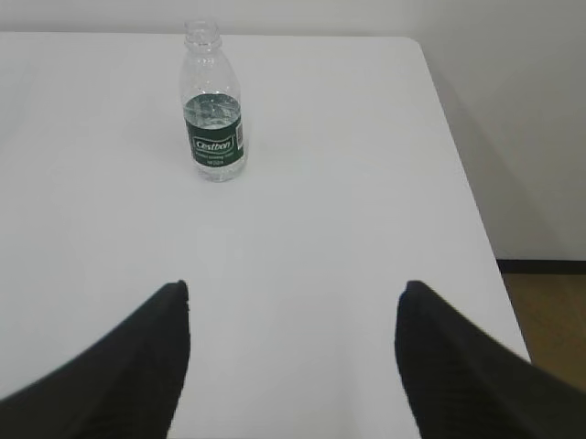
Q1. Need depth of the bottle @ (213, 109) from the camera.
A1. I'd say 43.2 cm.

Q2. Find the distance between point (541, 352) and the camera.
A2. It's about 120.2 cm away.

Q3. Of the brown strip @ (544, 311) and point (365, 311), which lies nearer to the camera?
A3. Point (365, 311), by the look of it.

Q4. The brown strip @ (544, 311) is how far from the bottle @ (213, 109)?
A4. Approximately 121.7 cm.

Q5. Depth to point (396, 181), please.
A5. Maybe 51.9 cm.

Q6. What is the direct line distance between point (296, 369) and point (396, 181)?
A6. Approximately 24.8 cm.

Q7. Say the depth of point (296, 369).
A7. Estimated at 37.3 cm.

